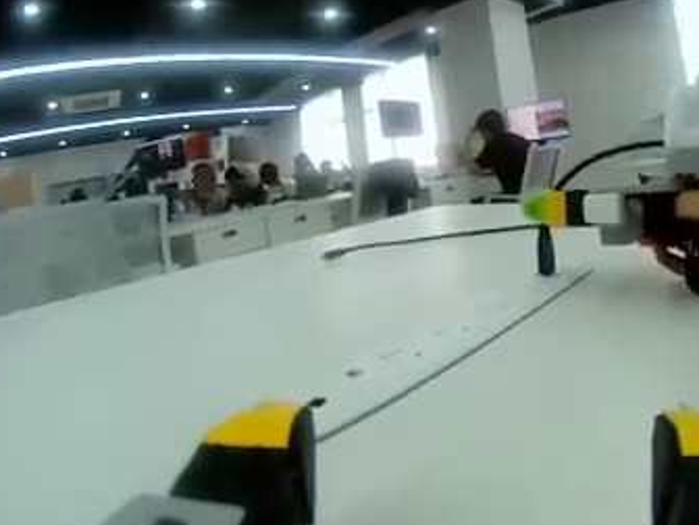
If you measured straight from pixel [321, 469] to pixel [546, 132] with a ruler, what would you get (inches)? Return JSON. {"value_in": 162.3}
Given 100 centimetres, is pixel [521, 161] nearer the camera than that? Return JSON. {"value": false}
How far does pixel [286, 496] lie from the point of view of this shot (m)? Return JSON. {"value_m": 0.096}
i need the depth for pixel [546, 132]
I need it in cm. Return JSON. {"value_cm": 364.0}
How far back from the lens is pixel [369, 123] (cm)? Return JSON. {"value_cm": 662.4}
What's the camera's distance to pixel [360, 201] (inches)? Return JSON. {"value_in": 96.2}
